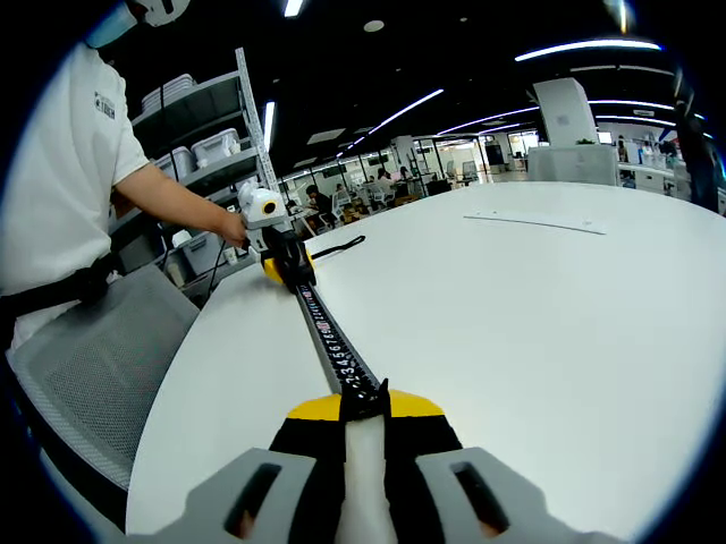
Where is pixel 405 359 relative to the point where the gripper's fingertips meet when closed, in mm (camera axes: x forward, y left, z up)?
(29, -22, 8)

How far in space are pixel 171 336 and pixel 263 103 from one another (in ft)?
11.566

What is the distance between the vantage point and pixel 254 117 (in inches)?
36.23

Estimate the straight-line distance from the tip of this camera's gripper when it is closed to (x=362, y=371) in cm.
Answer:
1.8

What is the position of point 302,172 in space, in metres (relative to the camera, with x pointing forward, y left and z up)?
(5.211, 1.553, 2.567)

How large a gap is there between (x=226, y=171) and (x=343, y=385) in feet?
4.494

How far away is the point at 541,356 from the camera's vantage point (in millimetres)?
112

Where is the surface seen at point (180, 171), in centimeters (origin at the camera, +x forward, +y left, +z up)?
(95.4, 105.9, 61.6)

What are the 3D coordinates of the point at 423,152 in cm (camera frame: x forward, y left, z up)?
(509.7, -136.2, 307.1)

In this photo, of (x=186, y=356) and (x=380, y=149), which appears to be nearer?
(x=186, y=356)

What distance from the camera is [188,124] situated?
105.3 centimetres

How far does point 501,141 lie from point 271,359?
6.913m

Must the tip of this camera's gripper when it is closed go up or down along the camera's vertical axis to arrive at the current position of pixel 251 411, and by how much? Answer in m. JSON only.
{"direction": "down", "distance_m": 0.033}

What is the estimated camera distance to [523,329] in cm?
13.9

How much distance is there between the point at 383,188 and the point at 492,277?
16.778 ft

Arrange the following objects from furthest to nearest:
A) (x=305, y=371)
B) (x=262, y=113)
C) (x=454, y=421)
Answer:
1. (x=262, y=113)
2. (x=305, y=371)
3. (x=454, y=421)

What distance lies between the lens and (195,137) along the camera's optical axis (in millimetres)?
1263

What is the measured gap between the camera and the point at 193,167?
1.074m

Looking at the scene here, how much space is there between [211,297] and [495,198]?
79.1 centimetres

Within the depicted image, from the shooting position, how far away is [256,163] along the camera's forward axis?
127.6 centimetres

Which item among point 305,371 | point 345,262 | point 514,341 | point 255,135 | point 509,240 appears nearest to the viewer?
point 514,341

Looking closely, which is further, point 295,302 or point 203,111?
point 203,111

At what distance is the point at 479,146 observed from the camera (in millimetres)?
4950

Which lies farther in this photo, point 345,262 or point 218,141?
point 218,141

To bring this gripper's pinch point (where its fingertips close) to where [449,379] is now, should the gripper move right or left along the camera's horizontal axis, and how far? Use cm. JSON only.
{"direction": "right", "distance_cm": 4.5}

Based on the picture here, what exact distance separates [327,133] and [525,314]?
5.666 meters

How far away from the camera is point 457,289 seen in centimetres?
21.6
